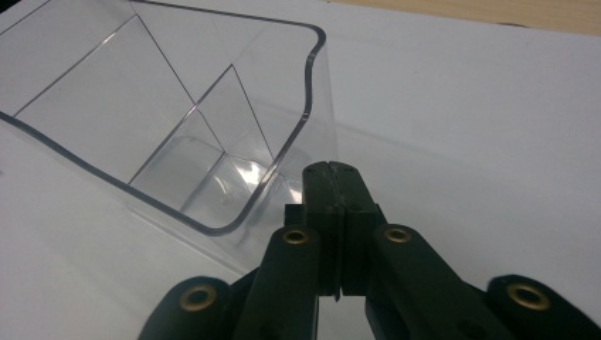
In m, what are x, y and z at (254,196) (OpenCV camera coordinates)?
(-0.025, 0.014, 0.171)

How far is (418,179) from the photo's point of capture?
163mm

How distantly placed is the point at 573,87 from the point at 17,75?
0.460 metres

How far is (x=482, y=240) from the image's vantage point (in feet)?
0.461

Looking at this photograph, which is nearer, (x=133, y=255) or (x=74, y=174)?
(x=133, y=255)

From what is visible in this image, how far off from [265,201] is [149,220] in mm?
69

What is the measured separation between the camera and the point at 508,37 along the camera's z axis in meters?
0.209

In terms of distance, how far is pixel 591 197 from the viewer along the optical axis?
0.467 ft

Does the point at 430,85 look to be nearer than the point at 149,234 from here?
No

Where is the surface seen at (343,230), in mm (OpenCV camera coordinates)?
(12, 15, 80)

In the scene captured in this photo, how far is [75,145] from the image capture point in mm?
227

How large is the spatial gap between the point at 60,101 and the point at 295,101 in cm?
21.2

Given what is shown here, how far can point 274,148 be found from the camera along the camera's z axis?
19.1cm

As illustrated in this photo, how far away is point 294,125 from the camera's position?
198 mm

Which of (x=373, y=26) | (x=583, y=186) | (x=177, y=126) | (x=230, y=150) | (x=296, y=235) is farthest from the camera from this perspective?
(x=373, y=26)

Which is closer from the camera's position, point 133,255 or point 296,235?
point 296,235

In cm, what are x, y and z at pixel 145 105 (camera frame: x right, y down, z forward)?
(-12.0, -5.1, 23.9)

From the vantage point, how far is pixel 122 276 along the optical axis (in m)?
0.161

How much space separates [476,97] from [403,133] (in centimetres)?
5.3

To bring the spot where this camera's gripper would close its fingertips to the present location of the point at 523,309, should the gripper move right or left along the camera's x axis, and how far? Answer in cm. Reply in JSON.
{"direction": "right", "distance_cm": 3.0}

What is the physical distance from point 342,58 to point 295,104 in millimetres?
54

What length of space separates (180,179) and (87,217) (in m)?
0.061

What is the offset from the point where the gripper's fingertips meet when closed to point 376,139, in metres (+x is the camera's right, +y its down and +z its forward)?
(0.036, -0.027, 0.069)

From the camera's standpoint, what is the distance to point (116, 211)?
186 mm

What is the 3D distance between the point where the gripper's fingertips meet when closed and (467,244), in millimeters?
78

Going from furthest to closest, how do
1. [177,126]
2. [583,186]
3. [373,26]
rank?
[373,26], [177,126], [583,186]

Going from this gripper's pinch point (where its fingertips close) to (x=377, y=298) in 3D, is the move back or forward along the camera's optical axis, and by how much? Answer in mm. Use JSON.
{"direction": "back", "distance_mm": 39}
